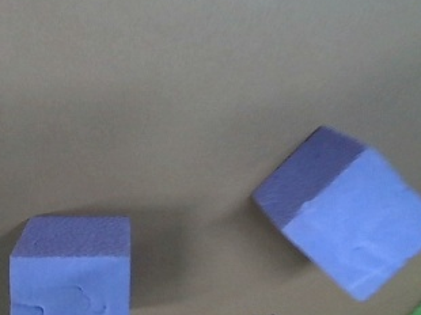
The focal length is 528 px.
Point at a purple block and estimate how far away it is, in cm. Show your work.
Position in the image: (72, 289)
Endpoints: (10, 293), (129, 293)
Size in pixels = 129 − 10 = 119 px
True size ≈ 5.8 cm
Distance from the camera = focal length × true size ÷ size in pixels = 528 × 5.8 ÷ 119 = 25.7 cm
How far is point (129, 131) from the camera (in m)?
0.302
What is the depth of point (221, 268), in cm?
31.9
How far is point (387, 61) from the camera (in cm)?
29.7
